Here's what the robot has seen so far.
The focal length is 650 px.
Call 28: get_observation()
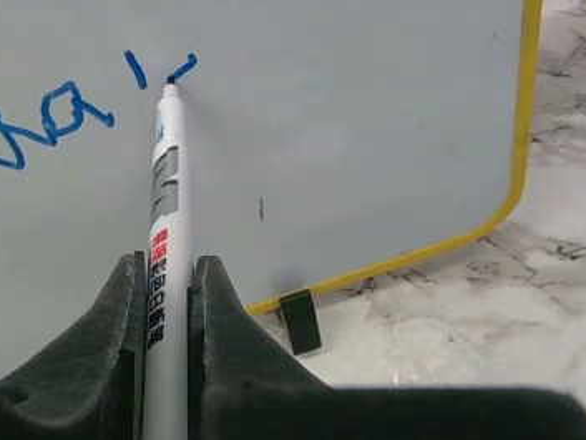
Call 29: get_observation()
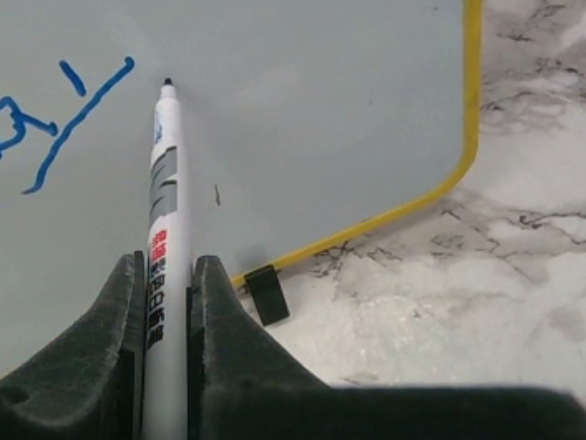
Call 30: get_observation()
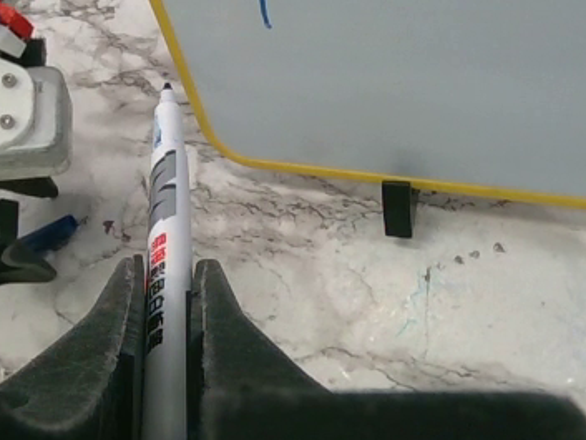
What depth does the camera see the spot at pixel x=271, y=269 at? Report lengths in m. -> 0.353
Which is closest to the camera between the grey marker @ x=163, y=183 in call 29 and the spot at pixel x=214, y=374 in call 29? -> spot at pixel x=214, y=374 in call 29
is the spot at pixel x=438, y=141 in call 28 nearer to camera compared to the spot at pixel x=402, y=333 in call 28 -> yes
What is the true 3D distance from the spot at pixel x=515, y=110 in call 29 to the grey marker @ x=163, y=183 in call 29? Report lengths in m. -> 0.217
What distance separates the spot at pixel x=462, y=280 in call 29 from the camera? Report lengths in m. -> 0.297
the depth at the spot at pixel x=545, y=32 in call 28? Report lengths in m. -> 0.348
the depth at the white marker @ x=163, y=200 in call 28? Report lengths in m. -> 0.150
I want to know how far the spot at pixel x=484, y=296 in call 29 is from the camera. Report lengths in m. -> 0.295
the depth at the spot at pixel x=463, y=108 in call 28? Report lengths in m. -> 0.240
